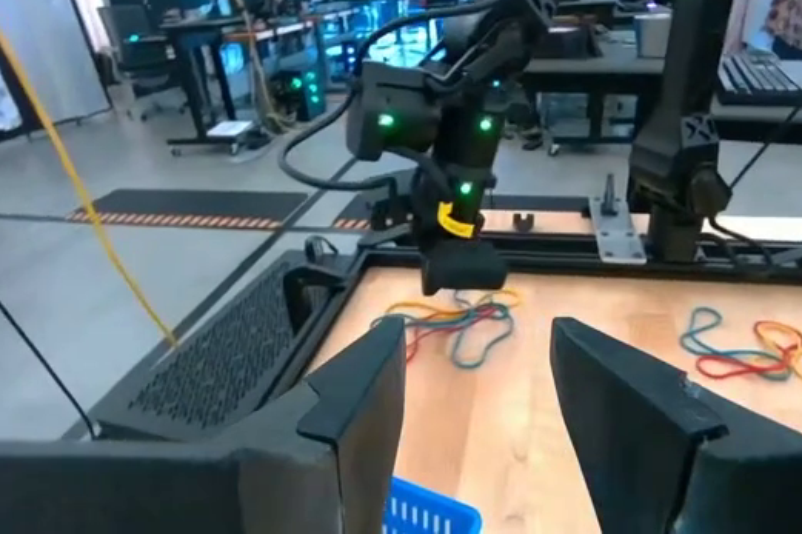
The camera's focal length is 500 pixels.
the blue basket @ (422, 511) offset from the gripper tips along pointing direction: 124 mm
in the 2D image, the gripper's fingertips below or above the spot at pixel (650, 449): above
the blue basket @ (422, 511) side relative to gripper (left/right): left
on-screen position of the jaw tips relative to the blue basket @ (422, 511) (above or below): above
